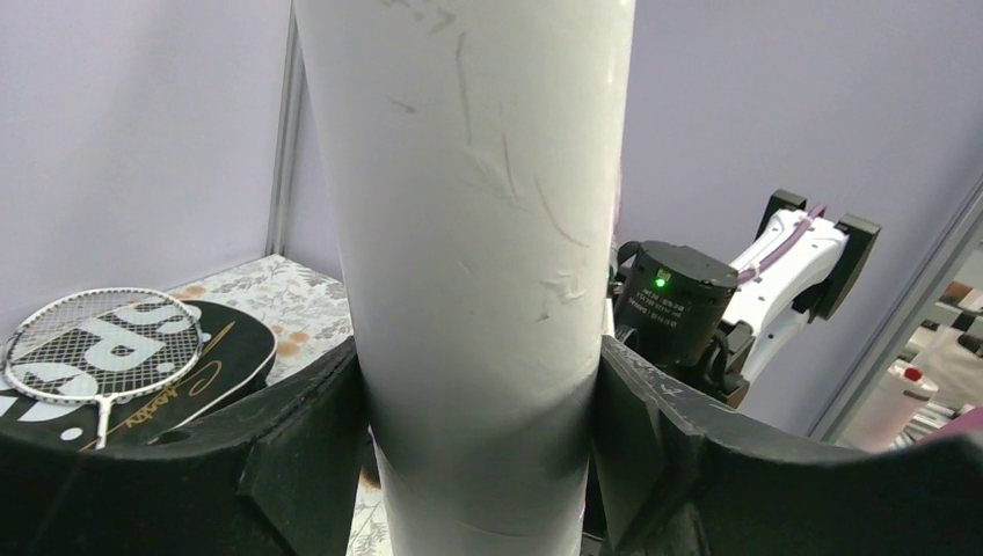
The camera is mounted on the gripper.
Report fingertip-to-tube seen at (468, 92) range.
[A] 90 mm
[B] 187 mm
Answer: A
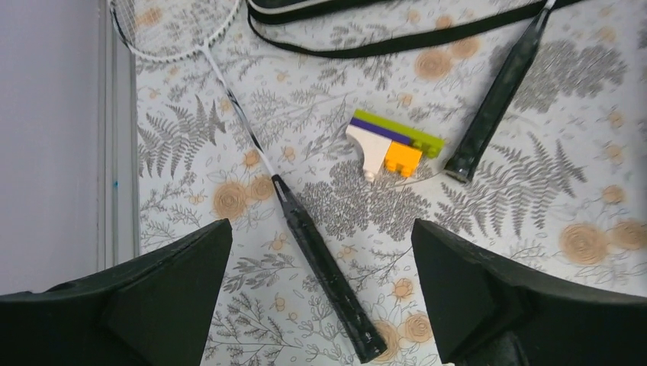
Report fingertip-to-thin black strap seen at (436, 37) range.
[A] 178 mm
[B] 98 mm
[C] 323 mm
Answer: C
